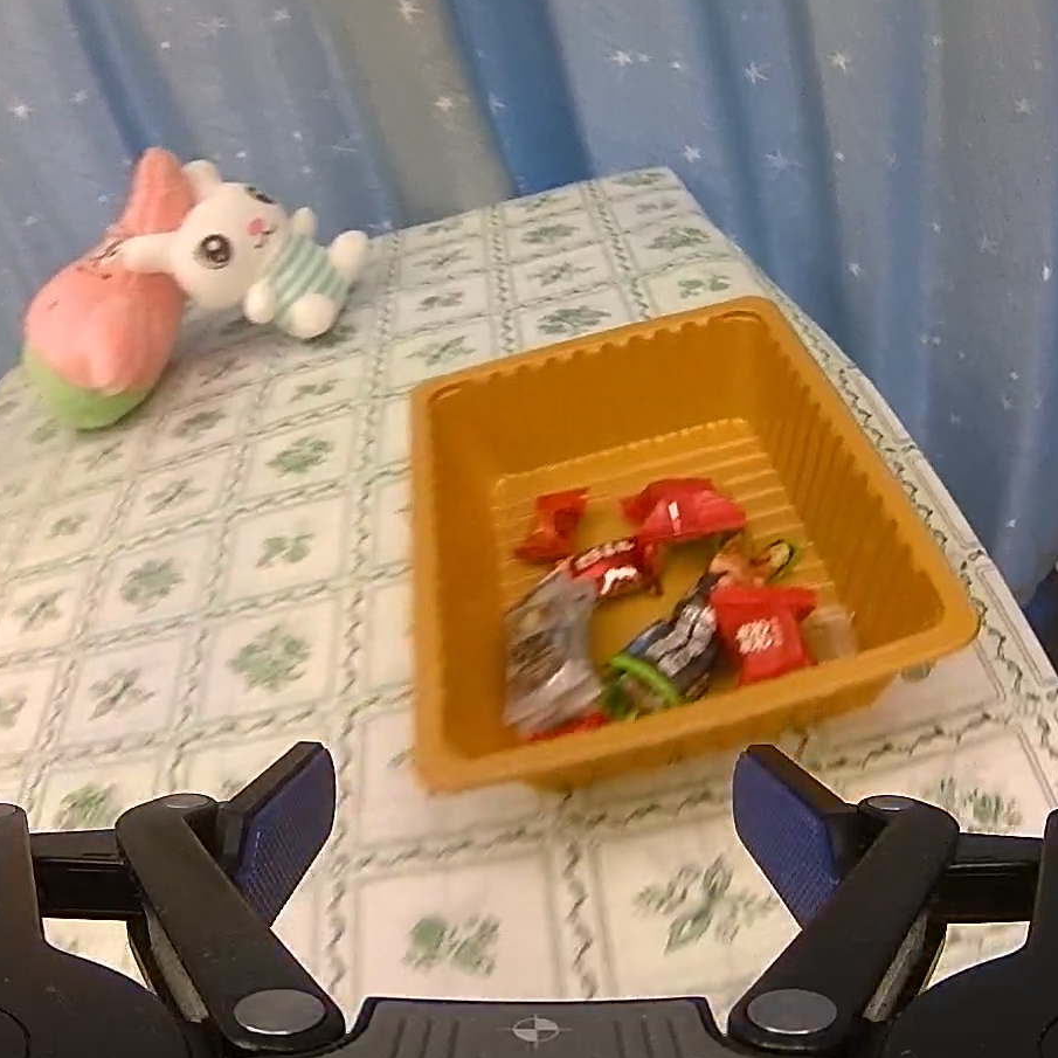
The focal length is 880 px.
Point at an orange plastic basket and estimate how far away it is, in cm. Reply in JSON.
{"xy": [714, 393], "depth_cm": 49.2}
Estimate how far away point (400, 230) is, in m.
0.84
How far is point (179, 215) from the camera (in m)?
0.65
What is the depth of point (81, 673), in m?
0.48
